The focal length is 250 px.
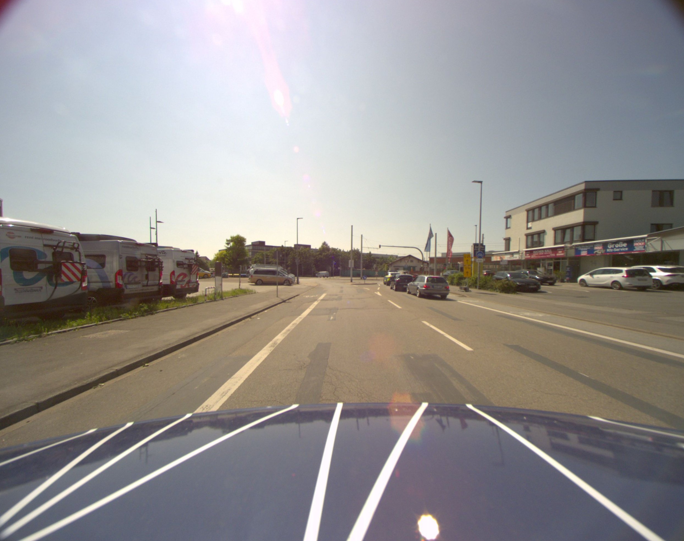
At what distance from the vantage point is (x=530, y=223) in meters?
35.5

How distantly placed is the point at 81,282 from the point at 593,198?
43030 millimetres

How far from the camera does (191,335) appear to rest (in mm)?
6569

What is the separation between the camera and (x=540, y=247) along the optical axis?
3576cm

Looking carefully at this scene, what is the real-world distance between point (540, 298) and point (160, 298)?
20789 millimetres

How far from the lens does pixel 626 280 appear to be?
17908 mm

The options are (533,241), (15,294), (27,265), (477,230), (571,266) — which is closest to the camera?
(15,294)

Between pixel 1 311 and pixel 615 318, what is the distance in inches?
711

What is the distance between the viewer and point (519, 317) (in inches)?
386

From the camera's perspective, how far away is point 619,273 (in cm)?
1851

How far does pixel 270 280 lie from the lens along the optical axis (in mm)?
29391

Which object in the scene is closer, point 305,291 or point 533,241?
point 305,291

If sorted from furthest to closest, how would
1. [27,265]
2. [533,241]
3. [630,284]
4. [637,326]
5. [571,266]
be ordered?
[533,241] → [571,266] → [630,284] → [637,326] → [27,265]

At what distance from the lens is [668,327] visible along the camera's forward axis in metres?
7.76

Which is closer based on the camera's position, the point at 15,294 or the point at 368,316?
the point at 15,294

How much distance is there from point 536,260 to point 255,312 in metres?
40.7

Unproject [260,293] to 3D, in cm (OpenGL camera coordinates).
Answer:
(-639, -181, -1960)

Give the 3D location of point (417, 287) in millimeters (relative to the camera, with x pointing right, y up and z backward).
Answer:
(4727, -1116, -15760)

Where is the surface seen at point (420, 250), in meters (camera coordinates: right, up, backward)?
(14.46, 3.64, -46.51)

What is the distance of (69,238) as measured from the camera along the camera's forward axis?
7.09m

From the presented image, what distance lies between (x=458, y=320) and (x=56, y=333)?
11.3 meters

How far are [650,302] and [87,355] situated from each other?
75.8 feet

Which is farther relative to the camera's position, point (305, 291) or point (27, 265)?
point (305, 291)
